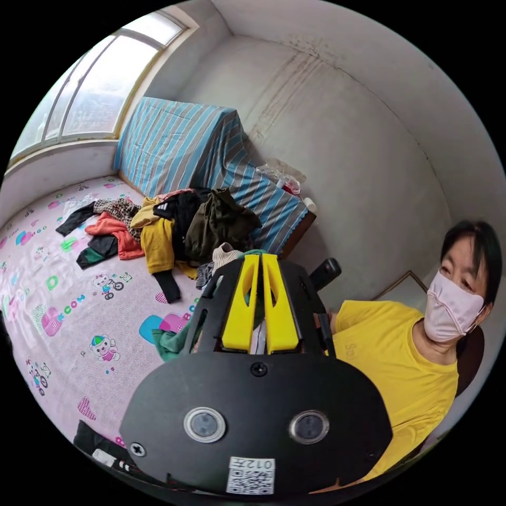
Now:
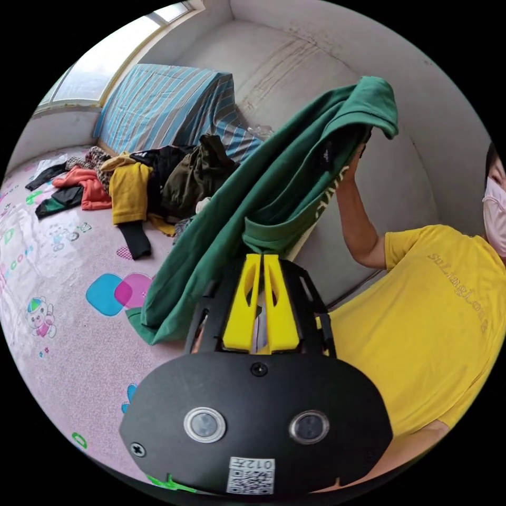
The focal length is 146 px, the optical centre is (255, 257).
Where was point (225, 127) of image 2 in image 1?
[234, 170]
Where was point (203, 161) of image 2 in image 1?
[216, 210]
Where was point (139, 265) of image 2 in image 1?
[173, 307]
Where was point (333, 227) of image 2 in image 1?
[344, 250]
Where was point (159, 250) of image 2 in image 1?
[186, 292]
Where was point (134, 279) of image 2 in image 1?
[171, 318]
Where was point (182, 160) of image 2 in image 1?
[198, 209]
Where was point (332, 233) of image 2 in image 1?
[343, 255]
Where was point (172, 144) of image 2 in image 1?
[188, 187]
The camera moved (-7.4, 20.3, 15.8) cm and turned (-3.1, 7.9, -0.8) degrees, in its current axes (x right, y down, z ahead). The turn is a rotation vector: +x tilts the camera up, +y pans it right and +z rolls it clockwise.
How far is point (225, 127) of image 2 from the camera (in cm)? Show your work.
Match in image 1: (234, 170)
Lens distortion: too large to triangulate
Estimated depth ≈ 84.1 cm
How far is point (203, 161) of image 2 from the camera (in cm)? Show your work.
Match in image 1: (216, 210)
Lens distortion: too large to triangulate
Estimated depth ≈ 74.0 cm
